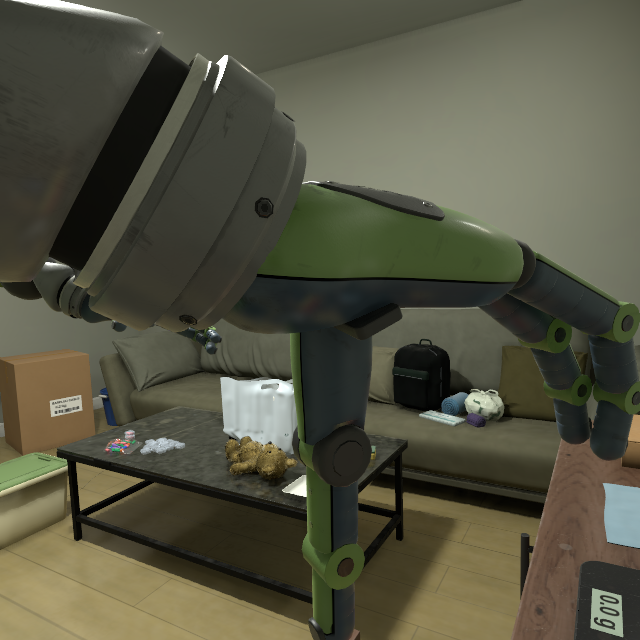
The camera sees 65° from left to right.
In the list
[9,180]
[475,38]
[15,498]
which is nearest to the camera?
[9,180]

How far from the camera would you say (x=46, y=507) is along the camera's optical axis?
2263mm

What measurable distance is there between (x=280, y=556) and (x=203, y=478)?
523 millimetres

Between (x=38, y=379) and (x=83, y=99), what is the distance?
3672 millimetres

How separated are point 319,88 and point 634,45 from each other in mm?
1881

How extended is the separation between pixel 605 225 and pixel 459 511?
5.679 feet

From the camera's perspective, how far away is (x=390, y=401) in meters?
2.700

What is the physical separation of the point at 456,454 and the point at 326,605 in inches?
87.41

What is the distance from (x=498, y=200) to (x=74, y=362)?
2.954 metres

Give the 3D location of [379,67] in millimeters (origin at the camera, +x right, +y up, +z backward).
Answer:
(390, 1654, -3268)

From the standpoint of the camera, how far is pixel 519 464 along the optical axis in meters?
2.120

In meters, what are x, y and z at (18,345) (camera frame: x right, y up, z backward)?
(-2.250, -0.190, -3.723)

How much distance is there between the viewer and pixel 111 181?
0.091 metres

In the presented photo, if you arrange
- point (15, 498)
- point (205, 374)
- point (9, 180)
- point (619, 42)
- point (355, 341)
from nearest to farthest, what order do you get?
1. point (9, 180)
2. point (355, 341)
3. point (15, 498)
4. point (619, 42)
5. point (205, 374)

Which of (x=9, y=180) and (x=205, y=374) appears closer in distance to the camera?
(x=9, y=180)

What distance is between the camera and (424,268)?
134mm

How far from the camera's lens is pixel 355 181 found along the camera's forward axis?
3.437 m

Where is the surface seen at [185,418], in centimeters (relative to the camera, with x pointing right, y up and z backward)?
(-66.5, -48.7, -246.8)

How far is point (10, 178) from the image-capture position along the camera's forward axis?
0.077 metres

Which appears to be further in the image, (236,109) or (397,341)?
(397,341)

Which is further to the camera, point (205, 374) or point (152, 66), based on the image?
point (205, 374)

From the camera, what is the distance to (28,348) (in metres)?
3.788

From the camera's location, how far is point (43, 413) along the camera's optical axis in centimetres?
328.3
